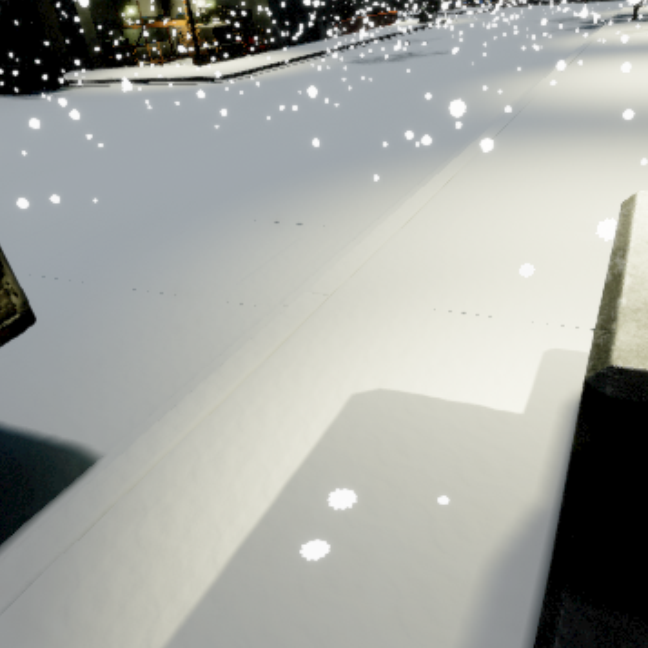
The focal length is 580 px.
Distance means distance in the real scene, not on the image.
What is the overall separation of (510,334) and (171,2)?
45.2 m

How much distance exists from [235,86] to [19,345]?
2379 centimetres

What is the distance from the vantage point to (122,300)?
26.9 ft

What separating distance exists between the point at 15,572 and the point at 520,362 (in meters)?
4.35

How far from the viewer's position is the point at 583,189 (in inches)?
384

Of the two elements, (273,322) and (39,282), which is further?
(39,282)

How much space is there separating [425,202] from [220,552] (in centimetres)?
745

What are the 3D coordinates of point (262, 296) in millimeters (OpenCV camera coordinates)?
(-787, -313, 7858)

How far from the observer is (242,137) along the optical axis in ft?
58.1

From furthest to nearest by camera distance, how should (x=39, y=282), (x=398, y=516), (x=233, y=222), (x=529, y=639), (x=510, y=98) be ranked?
(x=510, y=98) → (x=233, y=222) → (x=39, y=282) → (x=398, y=516) → (x=529, y=639)

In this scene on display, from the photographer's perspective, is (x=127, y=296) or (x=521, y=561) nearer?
(x=521, y=561)

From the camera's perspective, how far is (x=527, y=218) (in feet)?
28.8

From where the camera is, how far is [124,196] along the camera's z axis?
13.0 meters

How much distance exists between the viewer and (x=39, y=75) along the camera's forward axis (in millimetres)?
31461

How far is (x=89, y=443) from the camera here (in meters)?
5.36

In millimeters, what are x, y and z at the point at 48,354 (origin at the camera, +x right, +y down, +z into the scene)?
(-3187, 406, 7016)

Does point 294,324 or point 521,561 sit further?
point 294,324

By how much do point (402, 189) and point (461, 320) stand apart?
604 cm

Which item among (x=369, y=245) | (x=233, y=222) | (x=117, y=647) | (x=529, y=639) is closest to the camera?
(x=529, y=639)

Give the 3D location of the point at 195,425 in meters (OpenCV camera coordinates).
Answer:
(-1.08, 0.89, 4.95)

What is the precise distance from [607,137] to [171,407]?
37.8 ft

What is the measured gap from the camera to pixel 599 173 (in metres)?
10.5

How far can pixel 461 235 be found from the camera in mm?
8432
